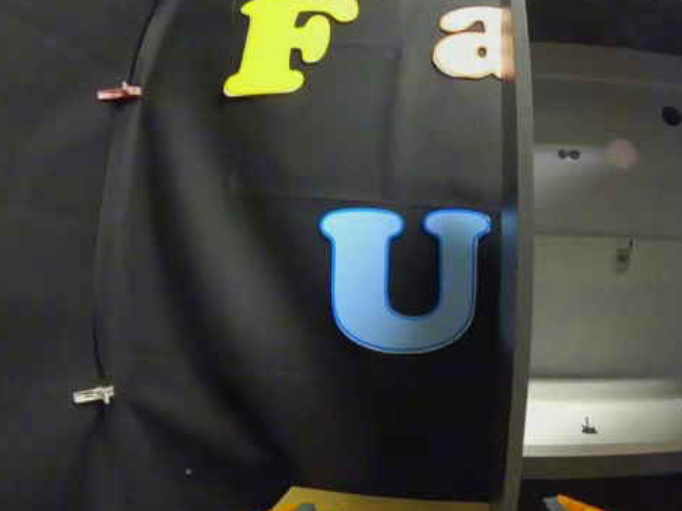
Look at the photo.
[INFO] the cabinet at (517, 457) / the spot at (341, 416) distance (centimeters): 53.9
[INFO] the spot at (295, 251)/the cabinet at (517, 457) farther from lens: spot at (295, 251)
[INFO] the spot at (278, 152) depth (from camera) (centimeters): 92.3
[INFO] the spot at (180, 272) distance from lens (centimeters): 94.3
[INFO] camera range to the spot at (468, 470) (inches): 31.9
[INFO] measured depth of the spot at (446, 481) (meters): 0.820
